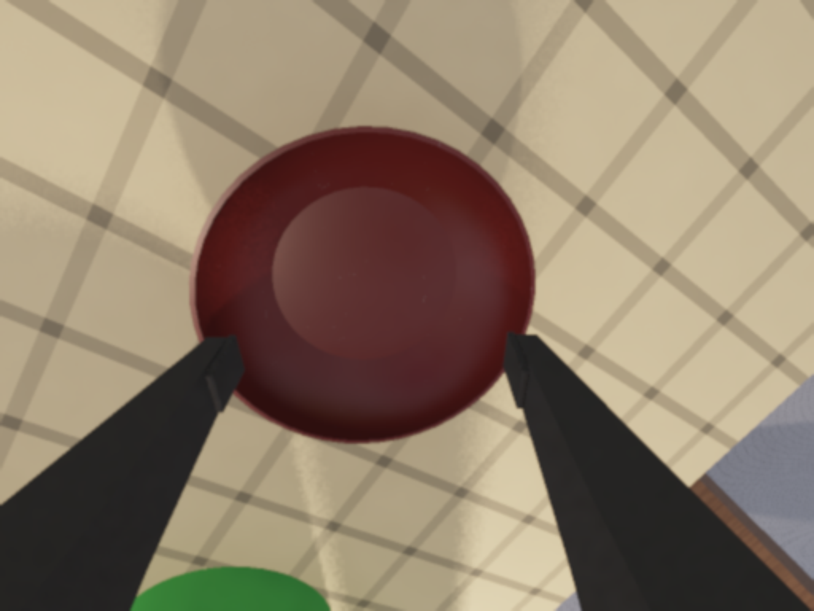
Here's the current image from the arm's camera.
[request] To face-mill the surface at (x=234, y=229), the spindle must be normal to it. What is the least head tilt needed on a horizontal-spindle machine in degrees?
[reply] 36
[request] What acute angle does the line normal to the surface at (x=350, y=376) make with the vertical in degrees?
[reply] 40
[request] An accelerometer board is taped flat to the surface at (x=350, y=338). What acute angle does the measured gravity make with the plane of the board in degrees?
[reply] 90
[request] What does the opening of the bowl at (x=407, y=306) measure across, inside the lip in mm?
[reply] 116
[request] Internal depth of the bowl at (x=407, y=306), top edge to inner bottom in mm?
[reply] 29
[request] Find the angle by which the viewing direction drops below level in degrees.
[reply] 64
